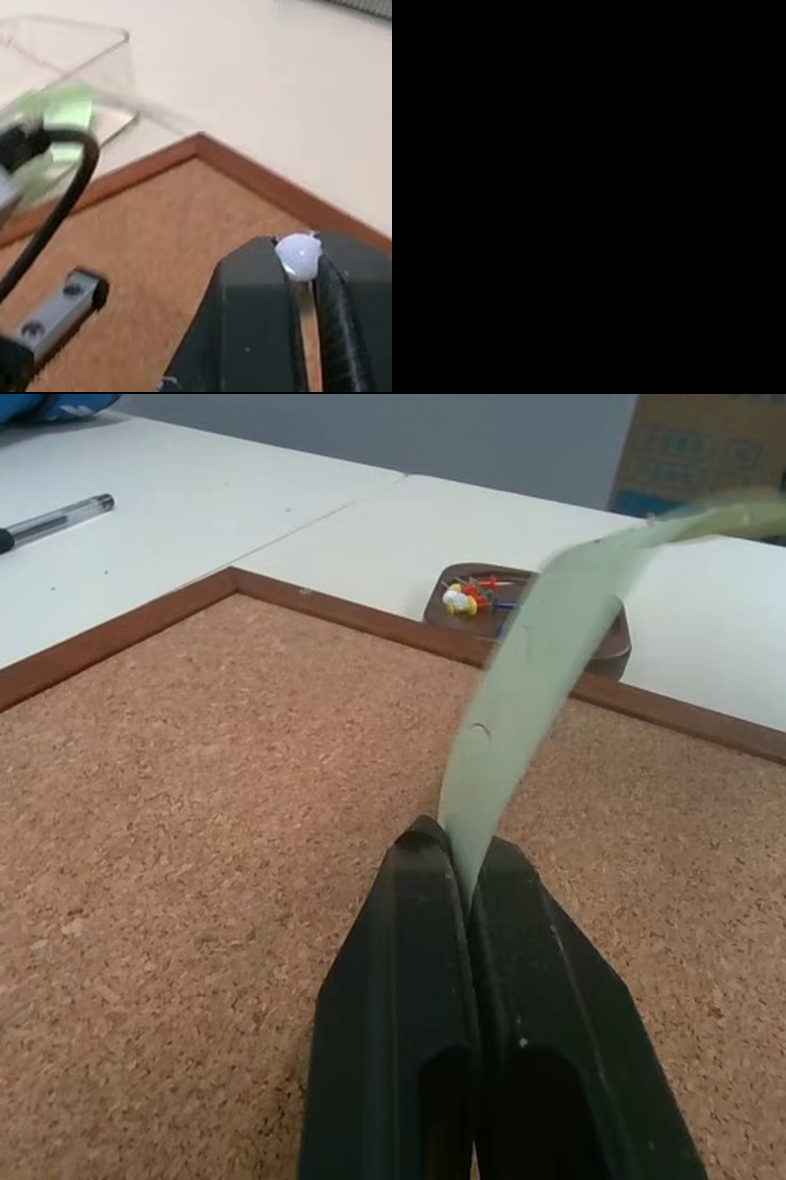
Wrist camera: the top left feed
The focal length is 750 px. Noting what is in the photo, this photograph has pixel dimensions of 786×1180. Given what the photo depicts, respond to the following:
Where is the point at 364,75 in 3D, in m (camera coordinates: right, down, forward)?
(0.112, -0.080, 0.490)

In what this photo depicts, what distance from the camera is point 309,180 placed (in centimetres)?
39.5

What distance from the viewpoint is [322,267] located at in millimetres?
89

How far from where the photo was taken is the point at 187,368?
71 millimetres

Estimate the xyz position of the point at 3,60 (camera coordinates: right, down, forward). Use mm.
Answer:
(-125, -89, 491)

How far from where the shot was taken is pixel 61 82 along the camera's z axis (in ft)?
1.346

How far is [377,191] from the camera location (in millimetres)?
380

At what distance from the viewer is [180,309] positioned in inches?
11.95

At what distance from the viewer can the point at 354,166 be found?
0.401m

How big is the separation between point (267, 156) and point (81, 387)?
190 millimetres

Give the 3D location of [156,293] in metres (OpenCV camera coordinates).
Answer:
(-0.016, 0.041, 0.312)

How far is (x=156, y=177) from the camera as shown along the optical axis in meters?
0.389

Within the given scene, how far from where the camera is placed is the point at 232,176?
1.250ft

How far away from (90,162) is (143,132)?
196mm
